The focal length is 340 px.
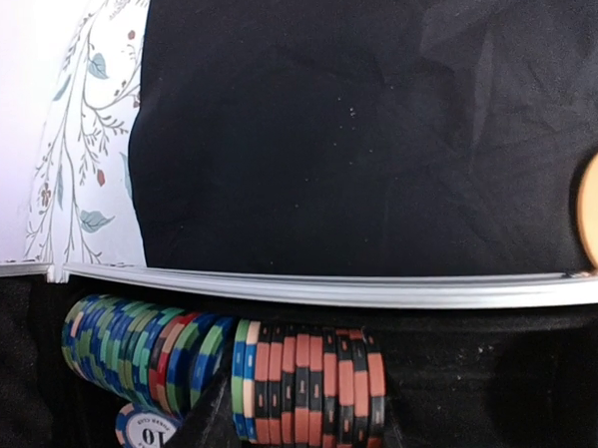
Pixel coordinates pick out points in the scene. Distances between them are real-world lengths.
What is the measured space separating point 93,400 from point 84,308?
0.049 m

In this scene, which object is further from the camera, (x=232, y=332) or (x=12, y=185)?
(x=12, y=185)

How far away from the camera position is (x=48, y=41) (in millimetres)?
176

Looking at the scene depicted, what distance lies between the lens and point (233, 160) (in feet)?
0.421

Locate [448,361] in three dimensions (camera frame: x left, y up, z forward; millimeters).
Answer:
(-46, -42, 91)

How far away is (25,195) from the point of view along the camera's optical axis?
7.69 inches

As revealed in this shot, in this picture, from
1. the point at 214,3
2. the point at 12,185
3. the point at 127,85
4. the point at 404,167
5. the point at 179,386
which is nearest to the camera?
the point at 179,386

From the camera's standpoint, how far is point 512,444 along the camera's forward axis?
78 mm

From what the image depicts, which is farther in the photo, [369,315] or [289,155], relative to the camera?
[289,155]

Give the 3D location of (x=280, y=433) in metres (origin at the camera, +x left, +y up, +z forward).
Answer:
(0.004, -0.047, 0.066)

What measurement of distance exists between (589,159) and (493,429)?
0.092 meters

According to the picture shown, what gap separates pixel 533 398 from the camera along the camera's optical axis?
79mm

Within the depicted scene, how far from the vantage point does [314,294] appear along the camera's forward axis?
0.086 m

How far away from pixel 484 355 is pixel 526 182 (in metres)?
0.055

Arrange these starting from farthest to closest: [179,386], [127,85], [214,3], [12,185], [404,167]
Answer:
[12,185] > [127,85] > [214,3] > [404,167] > [179,386]

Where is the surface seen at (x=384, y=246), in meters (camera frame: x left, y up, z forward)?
(-0.027, -0.007, 0.106)

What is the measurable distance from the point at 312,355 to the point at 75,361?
0.309ft

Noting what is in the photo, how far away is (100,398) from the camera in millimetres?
123

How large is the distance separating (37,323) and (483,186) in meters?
0.185

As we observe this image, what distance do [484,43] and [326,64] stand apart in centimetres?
5.8

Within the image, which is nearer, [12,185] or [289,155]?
[289,155]

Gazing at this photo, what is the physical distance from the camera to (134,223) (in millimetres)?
150

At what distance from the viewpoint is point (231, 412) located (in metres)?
0.071
